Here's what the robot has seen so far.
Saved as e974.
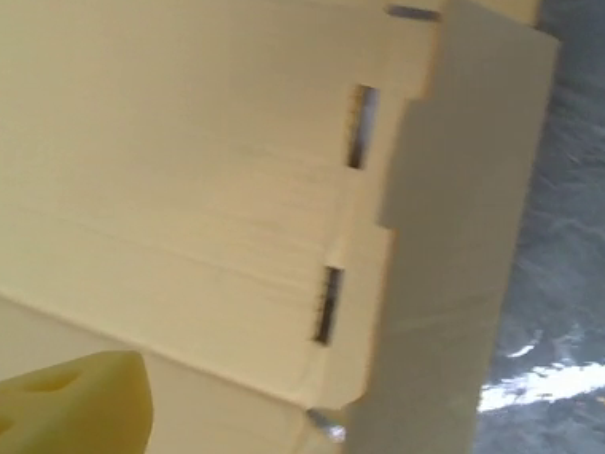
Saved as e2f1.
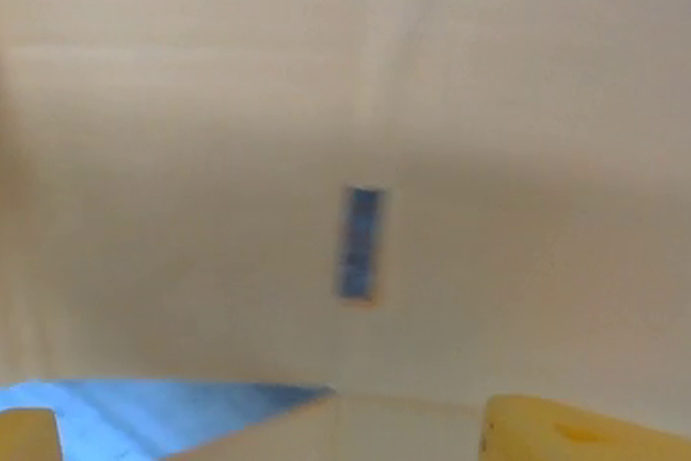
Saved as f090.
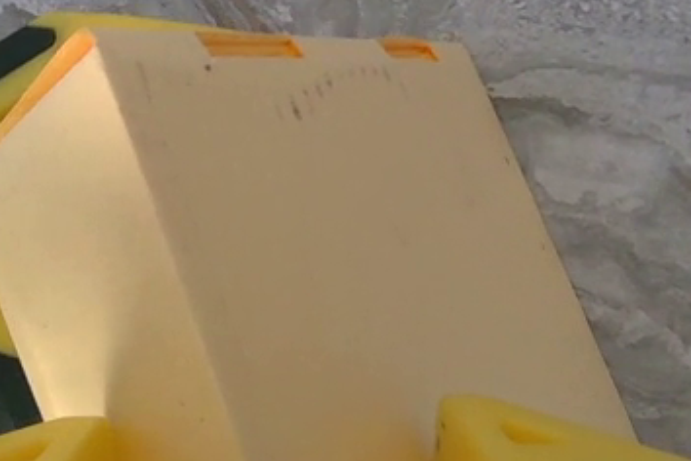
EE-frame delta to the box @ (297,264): right: 0 cm / up: 2 cm / forward: 1 cm
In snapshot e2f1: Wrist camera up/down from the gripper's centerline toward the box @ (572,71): up
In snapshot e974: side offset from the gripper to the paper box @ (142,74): left: 7 cm
